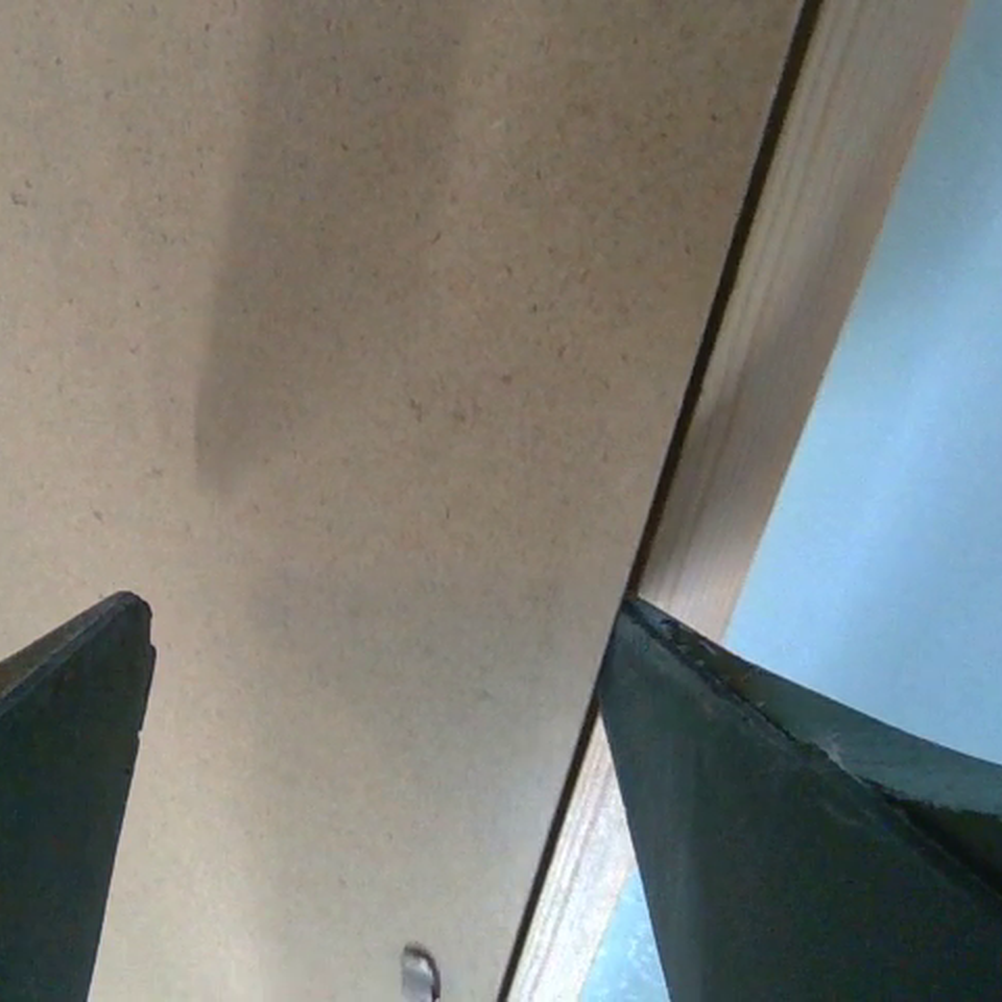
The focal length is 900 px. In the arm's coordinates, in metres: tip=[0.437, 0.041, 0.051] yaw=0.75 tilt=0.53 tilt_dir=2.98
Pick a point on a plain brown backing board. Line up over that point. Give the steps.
Plain brown backing board: at (105, 272)
Spot straight below the gripper: (397, 566)
Offset right in the image ≈ -0.058 m
Offset up in the image ≈ 0.047 m
Image right, in the arm's axes = (cos(yaw), sin(yaw)) = (cos(0.75), sin(0.75)) = (0.732, 0.682)
Image up, in the arm's axes = (-sin(yaw), cos(yaw)) = (-0.682, 0.732)
Move = offset right × image right + offset up × image up = -0.058 × (0.732, 0.682) + 0.047 × (-0.682, 0.732) = (-0.075, -0.005) m
New position = tip + move = (0.437, 0.041) + (-0.075, -0.005) = (0.362, 0.036) m
Length of the move = √((-0.075)² + (-0.005)²) = 0.075 m
Lined up before moving (within 0.02 m)? 0.075 ≥ 0.02, so no
